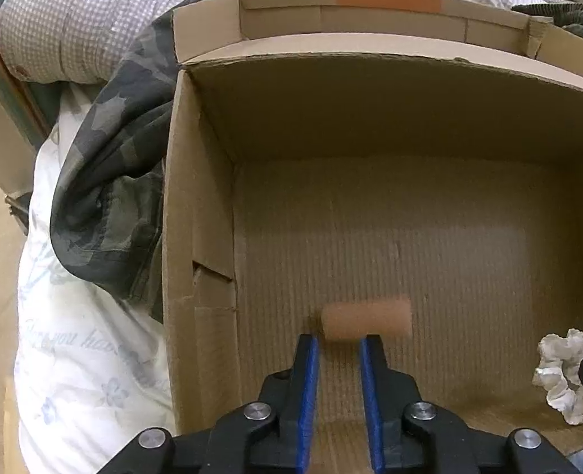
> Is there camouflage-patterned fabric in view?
Yes, on the left.
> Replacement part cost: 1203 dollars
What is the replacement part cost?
1203 dollars
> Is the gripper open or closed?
The gripper is open.
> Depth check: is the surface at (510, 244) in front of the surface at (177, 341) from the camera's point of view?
Nope.
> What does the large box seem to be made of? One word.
Cardboard
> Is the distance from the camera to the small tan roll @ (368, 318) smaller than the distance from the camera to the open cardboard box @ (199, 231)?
Nope.
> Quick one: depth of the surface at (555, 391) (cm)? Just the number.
12.4
